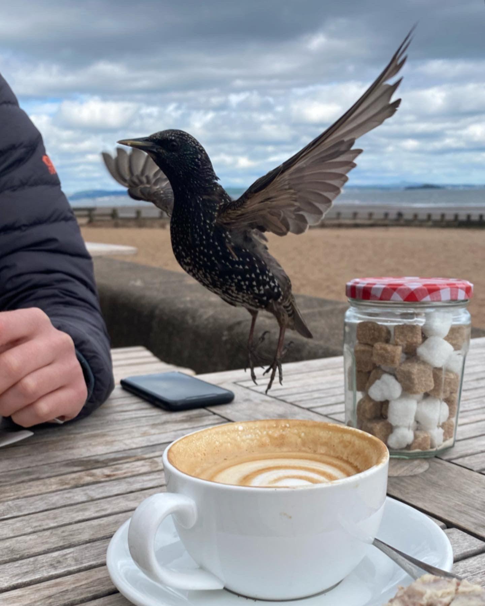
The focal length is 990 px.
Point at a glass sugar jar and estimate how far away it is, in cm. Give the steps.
Location: (406, 360)
Opposite edges: (406, 457), (407, 277)
Span in pixels = √((407 − 406)² + (457 − 277)²) = 180 px
Real span ≈ 11.9 cm
Depth = focal length × real span ÷ span in pixels = 990 × 11.9 ÷ 180 = 65.5 cm
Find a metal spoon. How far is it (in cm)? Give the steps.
Location: (411, 562)
Opposite edges: (372, 543), (461, 580)
Span in pixels = √((461 − 372)² + (580 − 543)²) = 96 px
Real span ≈ 4.7 cm
Depth = focal length × real span ÷ span in pixels = 990 × 4.7 ÷ 96 = 48.5 cm
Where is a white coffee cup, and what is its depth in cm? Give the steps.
Location: (264, 515)
Opposite edges: (128, 537), (384, 492)
Span in pixels = √((384 − 128)² + (537 − 492)²) = 260 px
Real span ≈ 12.5 cm
Depth = focal length × real span ÷ span in pixels = 990 × 12.5 ÷ 260 = 47.6 cm
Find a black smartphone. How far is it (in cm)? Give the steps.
Location: (177, 390)
Opposite edges: (121, 384), (233, 397)
Span in pixels = √((233 − 121)² + (397 − 384)²) = 113 px
Real span ≈ 9.1 cm
Depth = focal length × real span ÷ span in pixels = 990 × 9.1 ÷ 113 = 79.7 cm
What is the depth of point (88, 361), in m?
0.772
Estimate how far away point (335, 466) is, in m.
0.519
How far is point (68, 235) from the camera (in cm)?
89.3
